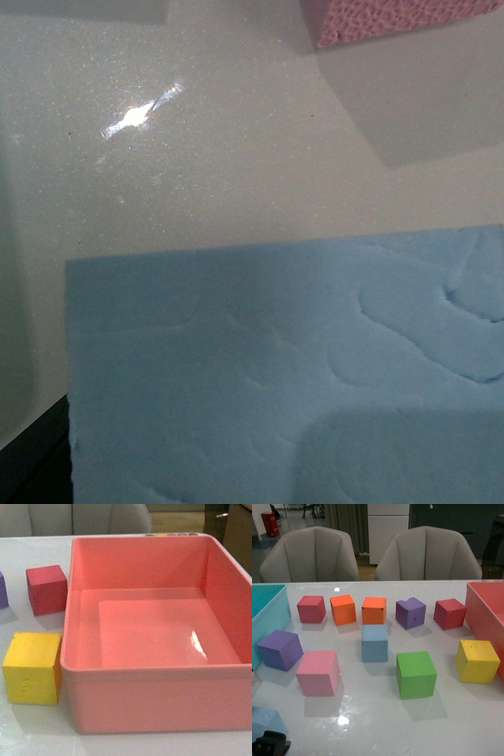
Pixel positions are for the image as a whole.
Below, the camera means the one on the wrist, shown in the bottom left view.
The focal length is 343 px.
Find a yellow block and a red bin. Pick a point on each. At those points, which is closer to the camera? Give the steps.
Yellow block: pixel (33, 667), depth: about 38.0 cm
Red bin: pixel (171, 701), depth: about 34.4 cm
Compare the depths: 34.4 < 38.0
Closer: red bin
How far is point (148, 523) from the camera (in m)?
0.975
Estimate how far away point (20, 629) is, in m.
0.549
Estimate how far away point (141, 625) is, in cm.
55.0
